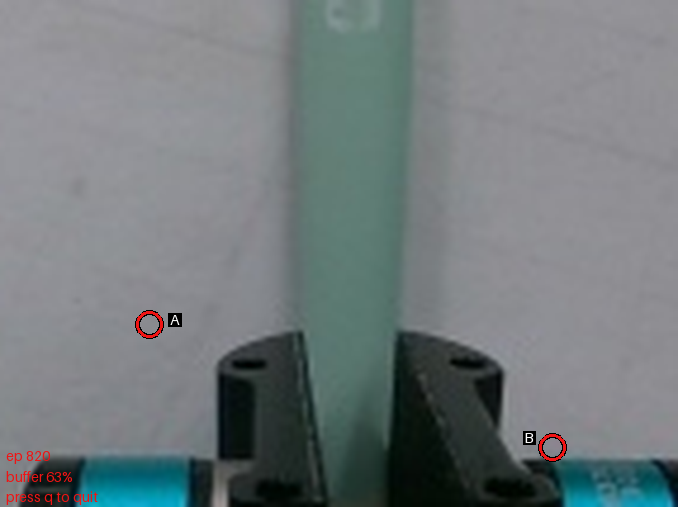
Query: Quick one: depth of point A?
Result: 124 mm, roughly.
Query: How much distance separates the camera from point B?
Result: About 118 mm.
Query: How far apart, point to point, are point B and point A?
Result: I'd say 50 mm.
